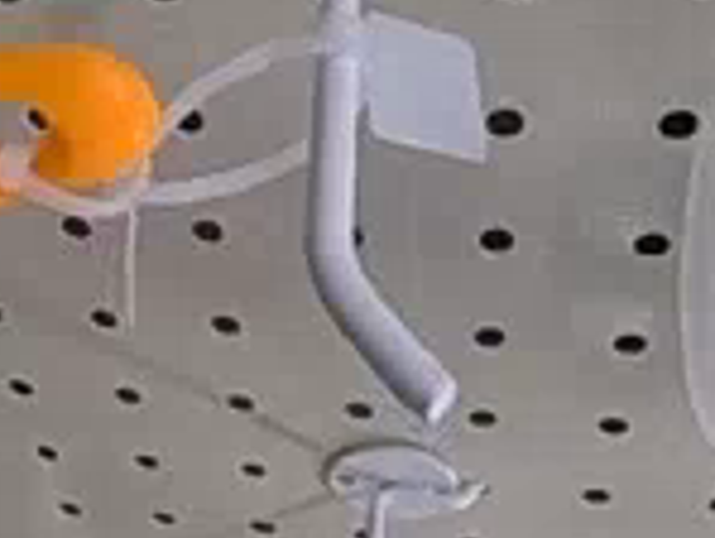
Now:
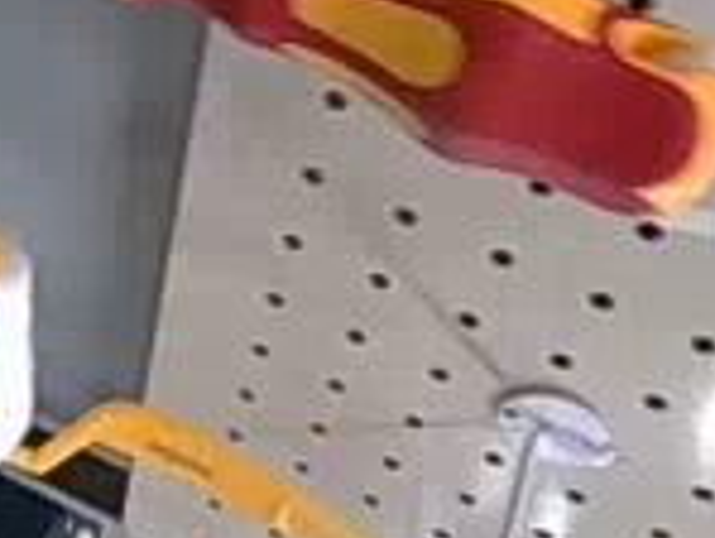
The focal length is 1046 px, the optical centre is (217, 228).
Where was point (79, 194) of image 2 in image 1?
out of view
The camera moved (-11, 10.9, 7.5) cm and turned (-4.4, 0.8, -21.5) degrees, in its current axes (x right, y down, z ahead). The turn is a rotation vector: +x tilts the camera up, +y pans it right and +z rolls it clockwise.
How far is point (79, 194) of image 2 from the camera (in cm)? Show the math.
Match in image 1: out of view, so can't triangulate
Depth by eye ≈ 40.0 cm
